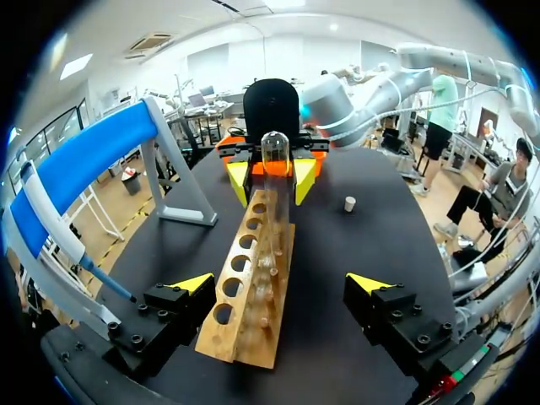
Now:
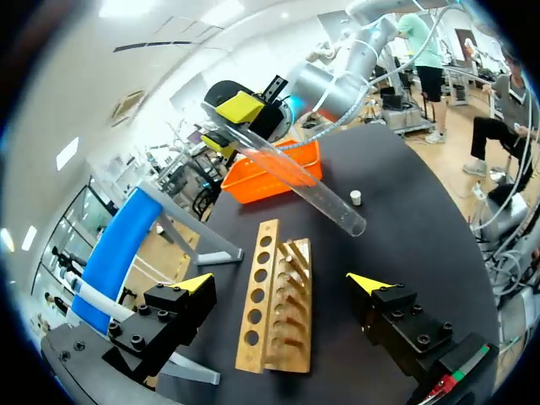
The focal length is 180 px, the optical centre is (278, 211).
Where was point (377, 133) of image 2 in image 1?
[379, 160]
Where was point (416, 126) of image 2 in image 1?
[404, 172]
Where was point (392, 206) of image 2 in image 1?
[381, 223]
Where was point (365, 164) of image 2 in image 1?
[362, 180]
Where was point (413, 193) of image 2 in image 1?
[401, 220]
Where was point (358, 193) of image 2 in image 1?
[353, 200]
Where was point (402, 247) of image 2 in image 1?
[384, 261]
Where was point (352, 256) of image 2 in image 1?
[336, 255]
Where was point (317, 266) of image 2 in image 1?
[298, 254]
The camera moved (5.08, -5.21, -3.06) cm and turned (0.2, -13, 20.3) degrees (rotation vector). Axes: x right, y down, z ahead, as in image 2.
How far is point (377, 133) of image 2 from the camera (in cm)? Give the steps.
Same point in image 1: (379, 160)
Lens distortion: too large to triangulate
Estimated depth ≈ 50.9 cm
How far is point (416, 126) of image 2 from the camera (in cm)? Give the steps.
Same point in image 1: (404, 172)
Lens distortion: too large to triangulate
Estimated depth ≈ 145.3 cm
